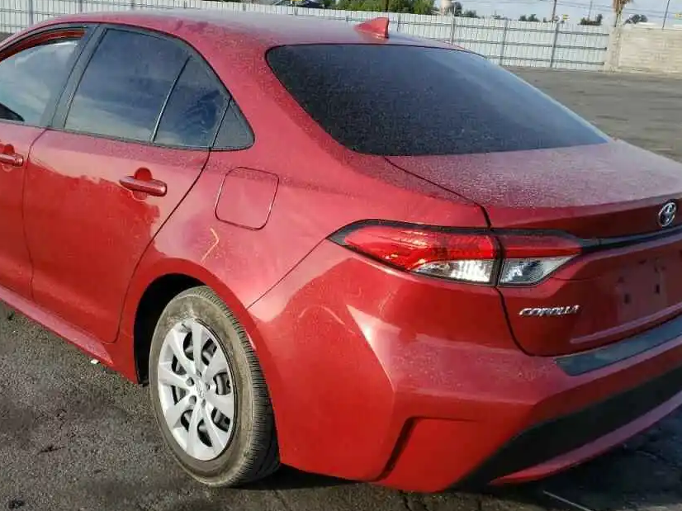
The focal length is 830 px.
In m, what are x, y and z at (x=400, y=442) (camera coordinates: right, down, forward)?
(0.17, 0.55, 2.41)

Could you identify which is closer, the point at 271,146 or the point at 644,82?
the point at 271,146

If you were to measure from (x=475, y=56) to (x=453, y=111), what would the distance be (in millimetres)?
945

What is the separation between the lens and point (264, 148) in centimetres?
275

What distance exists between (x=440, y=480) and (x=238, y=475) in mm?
747

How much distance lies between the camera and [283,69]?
3001 mm

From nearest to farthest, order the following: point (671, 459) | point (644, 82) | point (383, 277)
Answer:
point (383, 277) → point (671, 459) → point (644, 82)

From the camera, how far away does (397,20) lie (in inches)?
1569

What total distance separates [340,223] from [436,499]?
3.92 ft

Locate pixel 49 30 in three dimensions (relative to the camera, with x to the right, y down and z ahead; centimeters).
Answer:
(-140, -108, 398)

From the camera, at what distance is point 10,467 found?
9.93 feet

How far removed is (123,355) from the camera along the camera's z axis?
3.31 meters

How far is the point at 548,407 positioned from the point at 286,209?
97 cm

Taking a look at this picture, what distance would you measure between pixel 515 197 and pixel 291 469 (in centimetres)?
143

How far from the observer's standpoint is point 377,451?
2.44 m

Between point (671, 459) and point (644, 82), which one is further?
point (644, 82)

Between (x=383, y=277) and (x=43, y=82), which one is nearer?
(x=383, y=277)

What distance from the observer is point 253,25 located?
11.0 feet

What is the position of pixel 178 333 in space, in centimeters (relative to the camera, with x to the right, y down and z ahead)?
(-59, 29, 298)

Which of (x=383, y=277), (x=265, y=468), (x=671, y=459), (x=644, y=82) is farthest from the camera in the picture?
(x=644, y=82)

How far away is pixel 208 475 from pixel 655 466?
5.86ft

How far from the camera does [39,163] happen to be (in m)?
3.60

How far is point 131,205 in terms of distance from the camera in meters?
3.11
